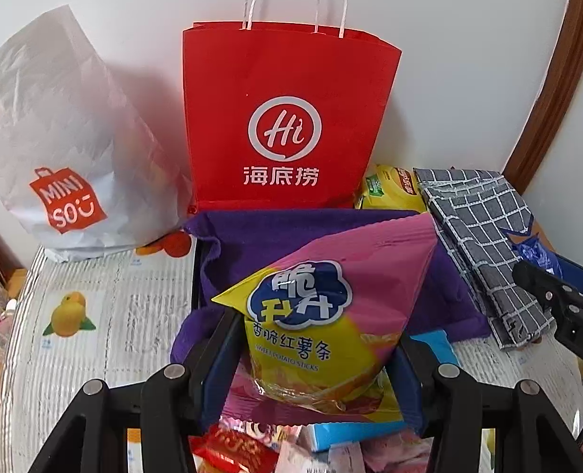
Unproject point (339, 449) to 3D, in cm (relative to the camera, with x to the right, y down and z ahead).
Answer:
(3.5, 17.1, 18.6)

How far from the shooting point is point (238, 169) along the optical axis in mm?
345

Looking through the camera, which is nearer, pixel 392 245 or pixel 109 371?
pixel 392 245

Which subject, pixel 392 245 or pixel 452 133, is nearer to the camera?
pixel 392 245

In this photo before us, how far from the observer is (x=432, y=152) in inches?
19.75

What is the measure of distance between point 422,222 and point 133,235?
34.9 cm

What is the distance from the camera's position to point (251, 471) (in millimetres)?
172

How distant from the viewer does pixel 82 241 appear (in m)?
0.309

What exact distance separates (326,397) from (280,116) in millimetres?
282

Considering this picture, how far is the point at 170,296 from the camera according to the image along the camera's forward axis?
12.56 inches

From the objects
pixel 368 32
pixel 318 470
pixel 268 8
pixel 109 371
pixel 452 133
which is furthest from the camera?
pixel 452 133

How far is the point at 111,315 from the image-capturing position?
0.287m

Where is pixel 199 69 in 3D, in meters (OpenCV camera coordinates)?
(-0.094, -0.165, 0.244)

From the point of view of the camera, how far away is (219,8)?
0.898ft

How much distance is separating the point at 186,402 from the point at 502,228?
55.1 cm

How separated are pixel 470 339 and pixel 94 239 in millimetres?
502

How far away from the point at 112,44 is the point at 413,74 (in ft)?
1.467

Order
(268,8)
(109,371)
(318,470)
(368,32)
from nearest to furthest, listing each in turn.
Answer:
(318,470) < (109,371) < (268,8) < (368,32)

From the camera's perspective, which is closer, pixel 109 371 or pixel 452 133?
pixel 109 371

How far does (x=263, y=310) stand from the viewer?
0.094 m

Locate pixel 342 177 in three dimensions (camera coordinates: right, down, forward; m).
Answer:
(0.066, -0.077, 0.369)

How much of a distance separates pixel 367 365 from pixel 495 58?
0.566 meters

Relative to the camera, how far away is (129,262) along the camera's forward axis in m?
0.344
